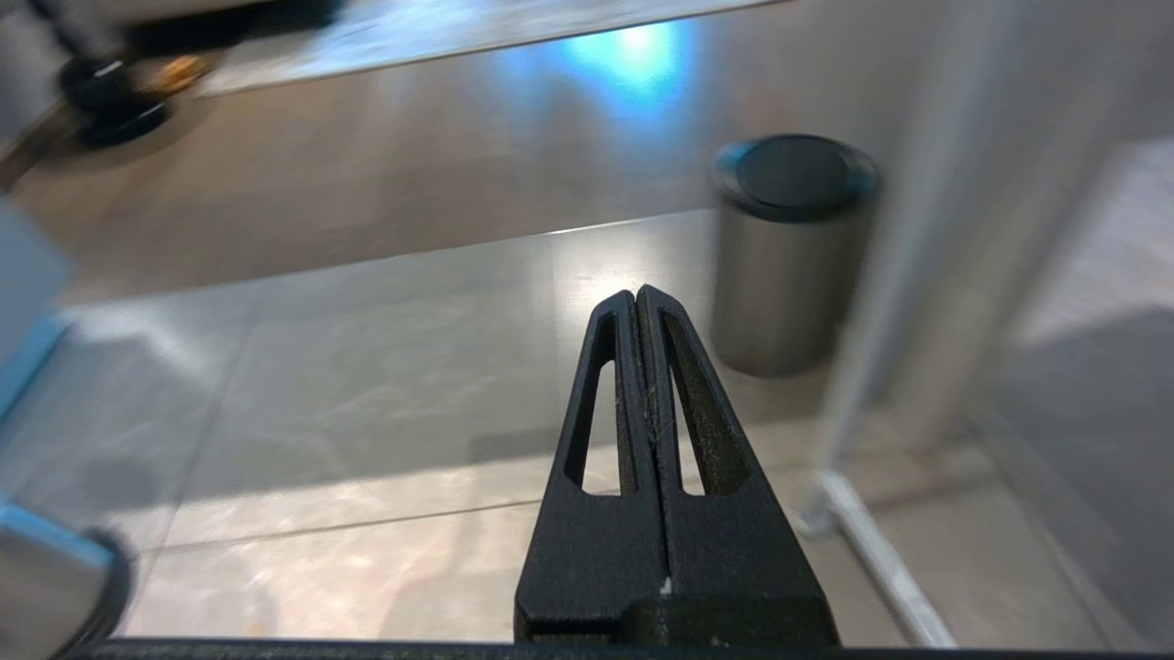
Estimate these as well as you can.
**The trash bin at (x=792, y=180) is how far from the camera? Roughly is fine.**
Around 78cm

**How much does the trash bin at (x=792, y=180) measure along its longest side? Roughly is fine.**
Around 35cm

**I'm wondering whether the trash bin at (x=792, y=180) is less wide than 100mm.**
No

